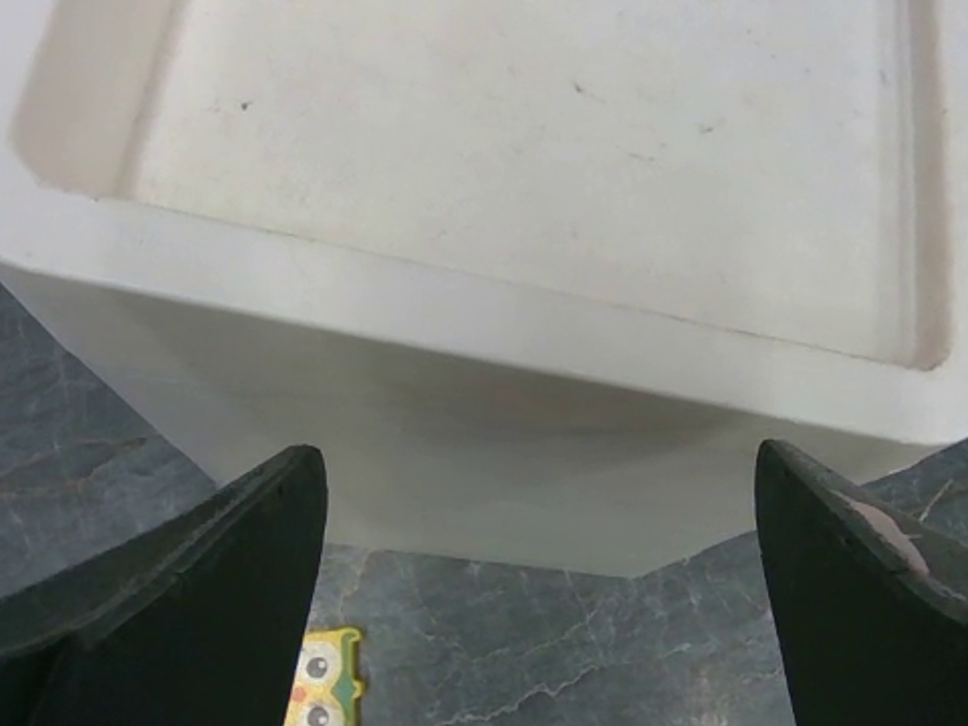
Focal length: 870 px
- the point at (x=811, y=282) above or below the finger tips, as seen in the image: above
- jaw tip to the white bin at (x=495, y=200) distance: 5.8 centimetres
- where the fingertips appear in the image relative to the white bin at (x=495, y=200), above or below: below
